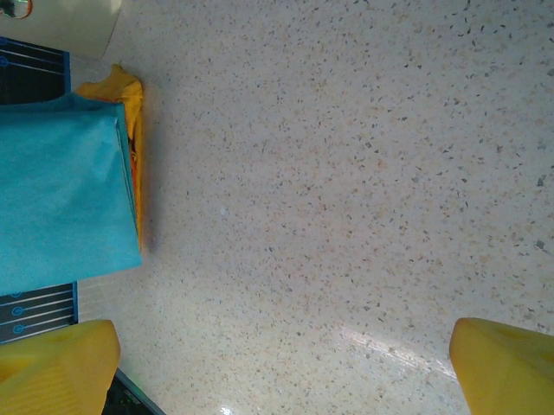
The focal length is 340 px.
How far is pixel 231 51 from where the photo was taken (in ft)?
1.04

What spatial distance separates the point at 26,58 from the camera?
62.5cm

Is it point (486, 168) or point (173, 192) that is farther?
point (173, 192)

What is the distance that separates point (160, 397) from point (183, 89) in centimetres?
39.8

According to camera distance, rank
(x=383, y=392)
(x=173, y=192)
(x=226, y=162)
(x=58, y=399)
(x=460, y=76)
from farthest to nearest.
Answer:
(x=173, y=192) > (x=226, y=162) > (x=383, y=392) > (x=460, y=76) > (x=58, y=399)

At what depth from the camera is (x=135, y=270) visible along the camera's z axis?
0.48 meters

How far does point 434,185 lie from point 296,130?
0.12m

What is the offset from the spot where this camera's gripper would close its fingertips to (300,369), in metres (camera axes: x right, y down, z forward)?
(0.017, 0.098, 0.188)

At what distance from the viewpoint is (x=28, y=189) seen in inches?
12.18

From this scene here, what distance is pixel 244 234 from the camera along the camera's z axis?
319 mm

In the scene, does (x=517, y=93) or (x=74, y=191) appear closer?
(x=517, y=93)

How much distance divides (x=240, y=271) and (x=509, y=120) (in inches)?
9.51

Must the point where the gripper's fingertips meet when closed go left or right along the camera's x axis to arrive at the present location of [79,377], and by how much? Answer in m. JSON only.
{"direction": "left", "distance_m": 0.048}

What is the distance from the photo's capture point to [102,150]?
1.120ft

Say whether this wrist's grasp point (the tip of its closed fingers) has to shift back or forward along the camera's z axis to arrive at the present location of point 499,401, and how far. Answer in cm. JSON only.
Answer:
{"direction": "back", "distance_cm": 1.9}

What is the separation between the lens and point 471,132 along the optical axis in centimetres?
18.7

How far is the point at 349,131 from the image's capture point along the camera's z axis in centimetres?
23.8

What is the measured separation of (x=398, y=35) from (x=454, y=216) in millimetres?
117

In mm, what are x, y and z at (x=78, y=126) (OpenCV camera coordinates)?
(-191, -81, 321)

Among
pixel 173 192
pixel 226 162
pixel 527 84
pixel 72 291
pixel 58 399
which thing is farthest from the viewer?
pixel 72 291

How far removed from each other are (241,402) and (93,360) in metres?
0.30

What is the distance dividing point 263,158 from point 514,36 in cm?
18.8

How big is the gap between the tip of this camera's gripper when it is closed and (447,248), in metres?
0.14

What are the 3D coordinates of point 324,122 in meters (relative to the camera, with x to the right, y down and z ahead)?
(0.034, -0.066, 0.252)

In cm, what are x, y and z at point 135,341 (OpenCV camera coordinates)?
(-21.0, 19.2, 49.5)

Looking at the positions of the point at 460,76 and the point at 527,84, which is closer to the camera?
the point at 527,84

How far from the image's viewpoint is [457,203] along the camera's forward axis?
0.19 meters
